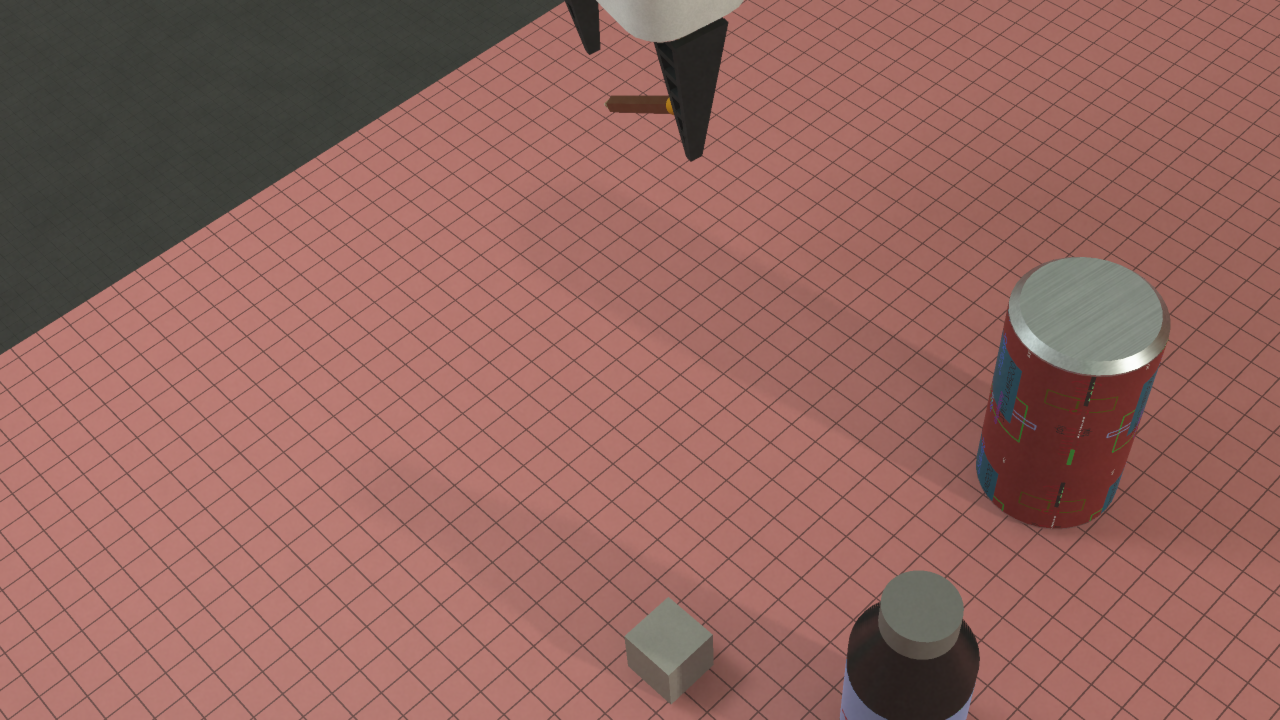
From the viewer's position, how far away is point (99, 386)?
2.559 ft

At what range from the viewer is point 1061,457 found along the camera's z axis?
25.42 inches

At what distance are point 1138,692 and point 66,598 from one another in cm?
48.9

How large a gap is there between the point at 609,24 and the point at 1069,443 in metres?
0.45

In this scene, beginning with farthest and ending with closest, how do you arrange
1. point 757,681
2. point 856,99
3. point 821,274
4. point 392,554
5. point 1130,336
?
point 856,99
point 821,274
point 392,554
point 757,681
point 1130,336

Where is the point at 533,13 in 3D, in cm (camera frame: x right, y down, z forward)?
(-15.0, -48.9, 209.4)

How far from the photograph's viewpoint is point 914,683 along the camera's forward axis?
0.55m

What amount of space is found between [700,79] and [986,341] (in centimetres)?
25.7

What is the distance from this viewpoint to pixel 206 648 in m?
0.68

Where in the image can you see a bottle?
(911, 654)

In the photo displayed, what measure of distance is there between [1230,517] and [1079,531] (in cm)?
7.1

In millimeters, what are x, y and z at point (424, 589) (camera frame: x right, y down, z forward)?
(-100, 107, 691)

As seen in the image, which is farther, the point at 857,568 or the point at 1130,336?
the point at 857,568

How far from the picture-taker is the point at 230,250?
0.84m

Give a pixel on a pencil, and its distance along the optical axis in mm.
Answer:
(640, 104), 654 mm

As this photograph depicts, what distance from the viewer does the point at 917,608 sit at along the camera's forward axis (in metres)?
0.54

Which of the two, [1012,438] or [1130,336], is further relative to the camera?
[1012,438]

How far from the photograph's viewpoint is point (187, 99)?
201.4 cm

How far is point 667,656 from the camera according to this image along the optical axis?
632 mm
